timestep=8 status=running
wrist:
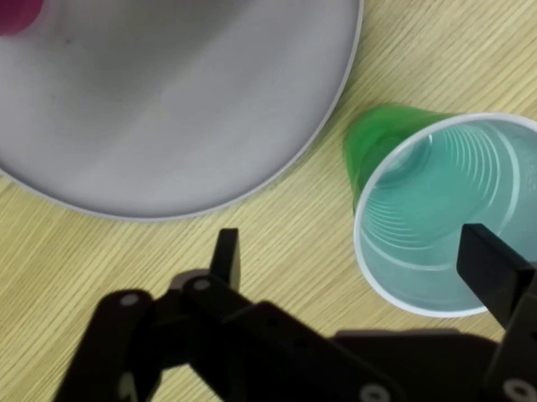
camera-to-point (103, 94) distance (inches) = 10.3
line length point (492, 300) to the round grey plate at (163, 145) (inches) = 8.3
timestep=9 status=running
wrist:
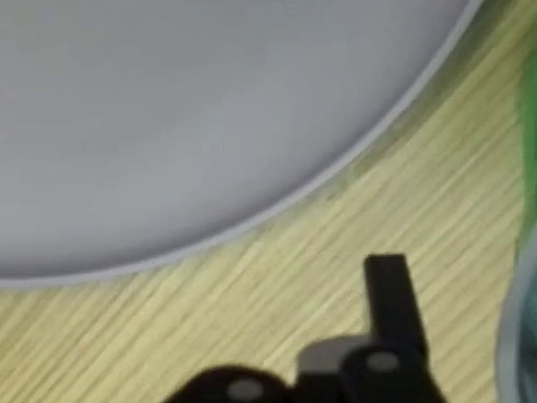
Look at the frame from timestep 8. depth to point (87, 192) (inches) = 11.2
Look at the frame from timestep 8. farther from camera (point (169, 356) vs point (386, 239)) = point (386, 239)
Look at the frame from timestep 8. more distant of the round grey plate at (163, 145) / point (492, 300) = round grey plate at (163, 145)
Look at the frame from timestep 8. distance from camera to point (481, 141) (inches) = 8.4
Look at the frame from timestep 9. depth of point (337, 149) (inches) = 9.6
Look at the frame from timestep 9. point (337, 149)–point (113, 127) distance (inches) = 2.3
